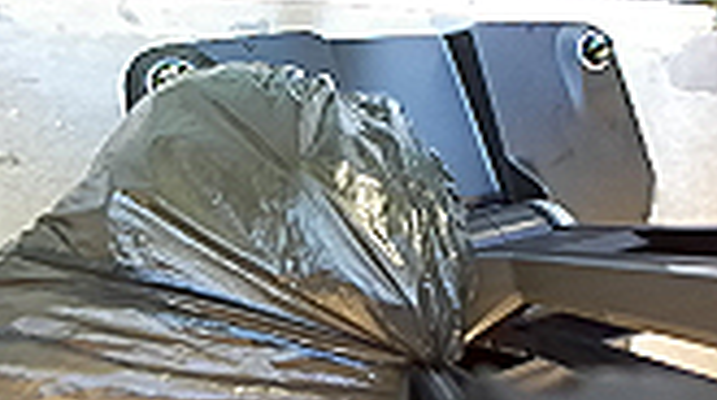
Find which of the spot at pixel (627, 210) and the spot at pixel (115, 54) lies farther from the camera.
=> The spot at pixel (115, 54).
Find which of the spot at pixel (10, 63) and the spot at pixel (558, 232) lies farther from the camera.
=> The spot at pixel (10, 63).
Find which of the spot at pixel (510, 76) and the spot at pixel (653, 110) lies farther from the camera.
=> The spot at pixel (653, 110).
